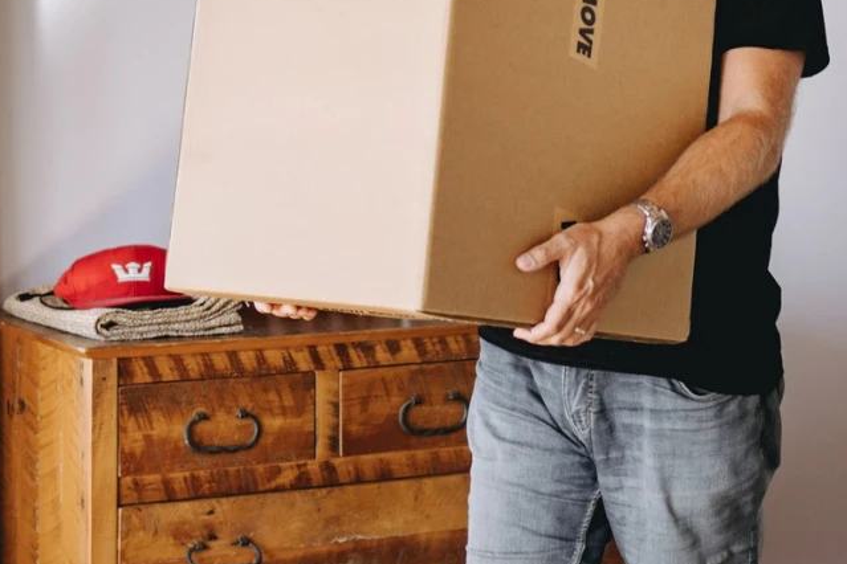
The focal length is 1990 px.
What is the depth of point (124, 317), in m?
2.744
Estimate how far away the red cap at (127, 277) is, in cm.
280.3
